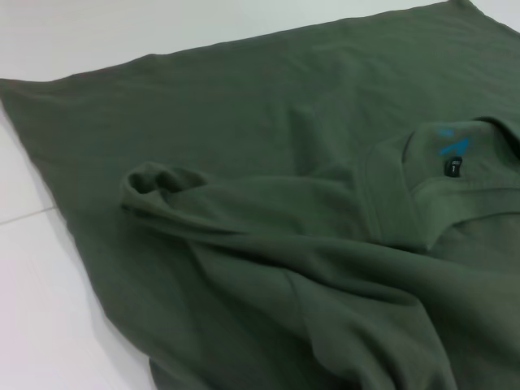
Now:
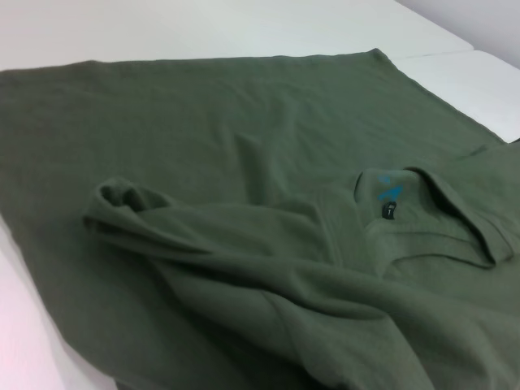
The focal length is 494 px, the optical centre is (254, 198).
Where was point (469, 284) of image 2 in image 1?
out of view
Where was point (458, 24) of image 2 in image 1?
out of view
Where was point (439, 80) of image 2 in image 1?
out of view
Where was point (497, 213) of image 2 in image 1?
out of view
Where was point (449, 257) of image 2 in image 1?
out of view
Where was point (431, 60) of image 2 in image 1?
out of view
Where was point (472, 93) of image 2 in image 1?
out of view
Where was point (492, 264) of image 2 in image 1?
out of view
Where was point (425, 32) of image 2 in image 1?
out of view
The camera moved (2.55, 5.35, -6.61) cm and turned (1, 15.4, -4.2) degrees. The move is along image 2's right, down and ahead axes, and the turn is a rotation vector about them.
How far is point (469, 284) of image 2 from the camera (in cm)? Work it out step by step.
In image 1: out of view, so can't triangulate
Depth ≈ 35.2 cm
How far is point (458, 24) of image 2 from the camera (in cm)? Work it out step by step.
In image 1: out of view, so can't triangulate
Depth ≈ 91.8 cm
